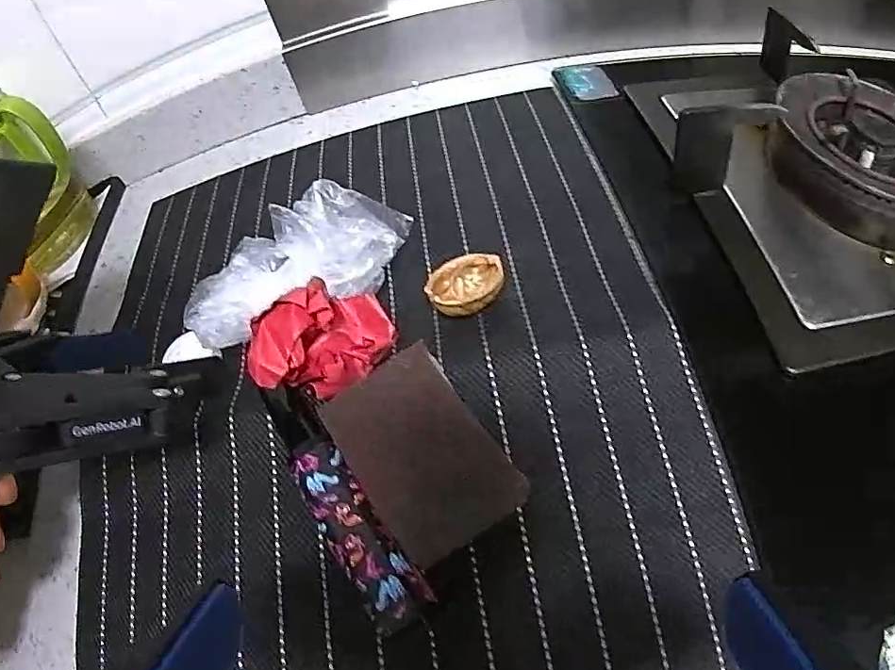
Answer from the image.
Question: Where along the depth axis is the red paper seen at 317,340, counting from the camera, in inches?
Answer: about 8.8 inches

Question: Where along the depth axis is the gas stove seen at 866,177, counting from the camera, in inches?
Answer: about 8.6 inches

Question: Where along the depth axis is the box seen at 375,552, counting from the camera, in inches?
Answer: about 7.7 inches

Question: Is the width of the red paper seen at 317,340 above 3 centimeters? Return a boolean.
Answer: true

